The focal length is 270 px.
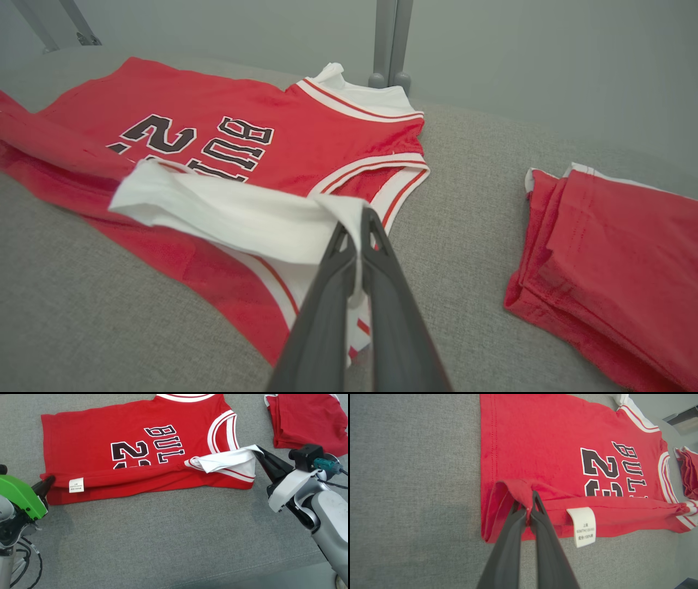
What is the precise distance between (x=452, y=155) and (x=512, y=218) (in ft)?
0.255

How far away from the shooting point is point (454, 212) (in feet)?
0.681

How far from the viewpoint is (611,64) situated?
1.513ft

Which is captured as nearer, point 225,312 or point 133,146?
point 225,312

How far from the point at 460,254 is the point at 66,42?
1.268 metres

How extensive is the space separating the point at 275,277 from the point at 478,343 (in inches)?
4.83

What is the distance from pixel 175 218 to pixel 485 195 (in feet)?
0.705

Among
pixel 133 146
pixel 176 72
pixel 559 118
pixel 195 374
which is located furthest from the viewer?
pixel 559 118

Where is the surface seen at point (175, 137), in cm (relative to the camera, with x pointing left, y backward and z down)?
(16.6, -25.6, -5.6)

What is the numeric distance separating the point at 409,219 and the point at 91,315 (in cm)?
21.8

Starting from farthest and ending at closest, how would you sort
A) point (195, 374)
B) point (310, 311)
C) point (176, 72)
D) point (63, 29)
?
1. point (63, 29)
2. point (176, 72)
3. point (195, 374)
4. point (310, 311)

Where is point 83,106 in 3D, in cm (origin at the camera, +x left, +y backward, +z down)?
(30.6, -29.6, -10.3)

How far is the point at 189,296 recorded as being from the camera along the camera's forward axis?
16.5cm

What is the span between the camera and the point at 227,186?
0.395 feet

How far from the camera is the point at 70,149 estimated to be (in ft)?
0.607

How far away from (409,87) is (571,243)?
1.806ft

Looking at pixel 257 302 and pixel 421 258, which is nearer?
pixel 257 302

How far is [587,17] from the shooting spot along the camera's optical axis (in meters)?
0.427

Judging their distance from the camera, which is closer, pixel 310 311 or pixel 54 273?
pixel 310 311

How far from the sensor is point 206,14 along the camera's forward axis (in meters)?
0.638

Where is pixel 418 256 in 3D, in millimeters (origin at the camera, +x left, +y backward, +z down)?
(-48, -184, 42)

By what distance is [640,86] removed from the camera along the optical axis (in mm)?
467

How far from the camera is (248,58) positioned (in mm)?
690
